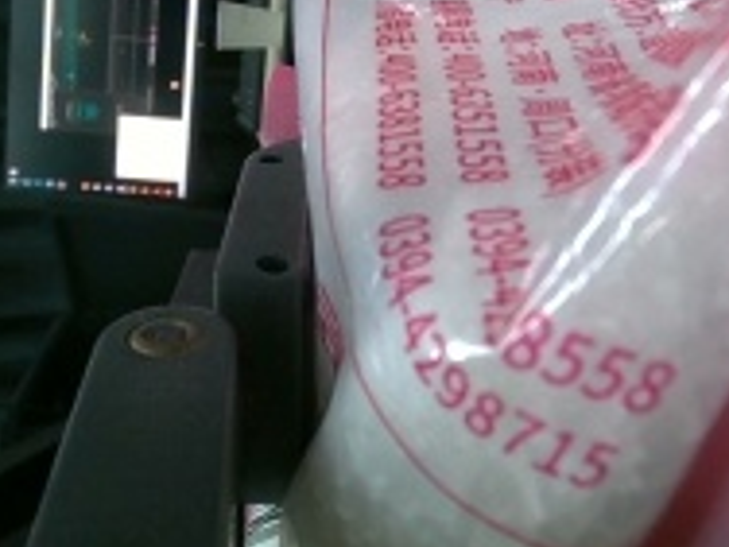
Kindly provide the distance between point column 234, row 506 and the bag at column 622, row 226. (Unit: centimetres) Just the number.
3.5
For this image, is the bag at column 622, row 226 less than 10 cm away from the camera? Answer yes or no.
yes
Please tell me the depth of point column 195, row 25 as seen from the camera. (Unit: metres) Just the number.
1.851
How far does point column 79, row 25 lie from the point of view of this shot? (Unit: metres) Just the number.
1.831
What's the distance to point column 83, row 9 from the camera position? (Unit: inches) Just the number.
71.7
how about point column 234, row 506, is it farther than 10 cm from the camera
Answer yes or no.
no
